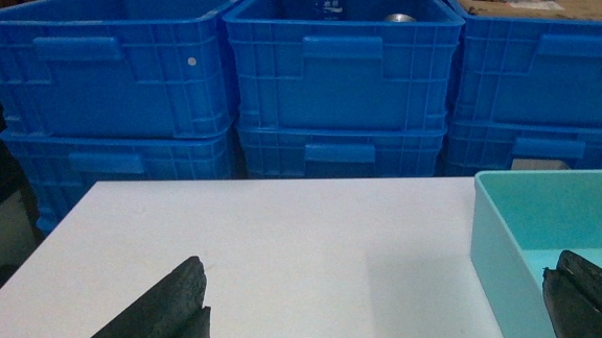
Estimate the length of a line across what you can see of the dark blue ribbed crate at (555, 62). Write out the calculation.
True span ≈ 15.6 cm
Edge pixels: (551, 124), (558, 20)
Span in pixels = sqrt((558 - 551)^2 + (124 - 20)^2) = 104 px
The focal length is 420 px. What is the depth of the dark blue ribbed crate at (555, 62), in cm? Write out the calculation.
Depth = focal length * true span / span in pixels = 420 * 15.6 / 104 = 63.0 cm
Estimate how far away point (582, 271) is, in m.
0.091
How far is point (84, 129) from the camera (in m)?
0.583
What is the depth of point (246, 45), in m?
0.559
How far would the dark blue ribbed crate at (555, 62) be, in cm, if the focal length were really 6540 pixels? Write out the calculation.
Depth = focal length * true span / span in pixels = 6540 * 15.6 / 104 = 981.0 cm
